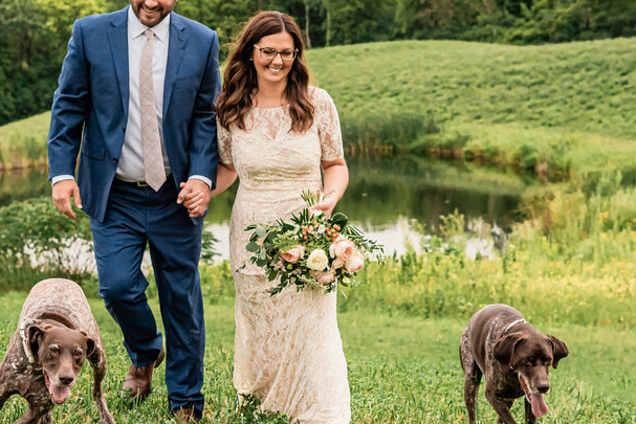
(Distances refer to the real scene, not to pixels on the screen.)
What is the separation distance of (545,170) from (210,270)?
1939cm

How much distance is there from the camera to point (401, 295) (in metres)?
14.7

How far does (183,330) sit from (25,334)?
1.38 m

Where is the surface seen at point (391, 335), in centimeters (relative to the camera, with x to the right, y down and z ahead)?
(94, 158, 1223)

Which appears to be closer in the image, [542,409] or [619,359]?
[542,409]

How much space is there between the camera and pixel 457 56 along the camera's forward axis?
5566 centimetres

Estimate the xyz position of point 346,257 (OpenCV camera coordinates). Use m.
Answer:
(0.16, 0.25, 5.30)

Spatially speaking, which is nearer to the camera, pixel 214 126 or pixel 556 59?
pixel 214 126

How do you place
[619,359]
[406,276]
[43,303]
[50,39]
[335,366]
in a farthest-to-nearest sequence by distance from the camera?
[50,39] > [406,276] > [619,359] > [335,366] > [43,303]

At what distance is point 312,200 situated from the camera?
567cm

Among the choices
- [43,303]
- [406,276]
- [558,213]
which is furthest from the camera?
[558,213]

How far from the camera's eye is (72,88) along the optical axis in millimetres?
5535

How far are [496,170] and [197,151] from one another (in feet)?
99.1

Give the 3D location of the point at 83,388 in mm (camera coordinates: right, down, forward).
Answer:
(-1514, 1139, 6170)

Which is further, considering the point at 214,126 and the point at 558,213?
the point at 558,213

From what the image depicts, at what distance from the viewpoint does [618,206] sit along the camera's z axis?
21.3 meters

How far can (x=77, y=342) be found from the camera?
437 centimetres

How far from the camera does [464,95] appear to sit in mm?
47228

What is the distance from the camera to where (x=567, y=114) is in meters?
40.3

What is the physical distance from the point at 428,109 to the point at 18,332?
42.1 m

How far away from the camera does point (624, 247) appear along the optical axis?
18.2 metres

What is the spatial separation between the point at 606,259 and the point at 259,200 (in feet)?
42.8

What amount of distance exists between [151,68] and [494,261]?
41.0 ft
